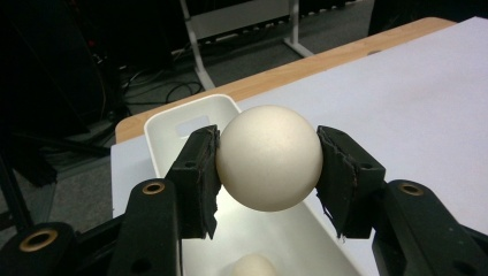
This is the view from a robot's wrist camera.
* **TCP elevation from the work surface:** 167 mm
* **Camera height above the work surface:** 252 mm
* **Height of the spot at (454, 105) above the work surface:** 0 mm
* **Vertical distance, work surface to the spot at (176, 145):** 49 mm
